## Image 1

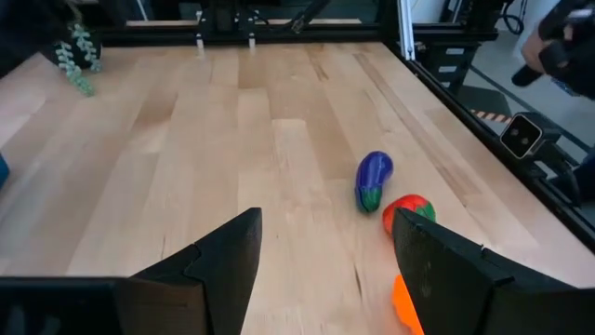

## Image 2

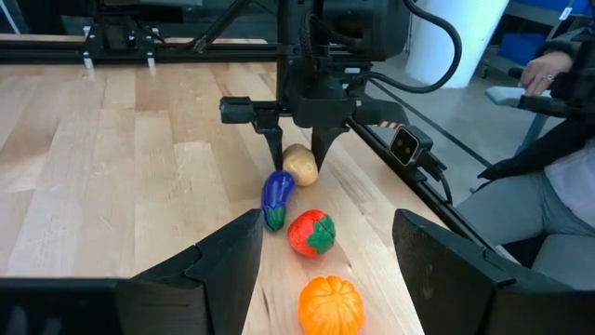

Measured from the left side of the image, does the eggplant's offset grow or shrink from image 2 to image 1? grow
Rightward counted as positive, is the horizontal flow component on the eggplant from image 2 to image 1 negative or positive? positive
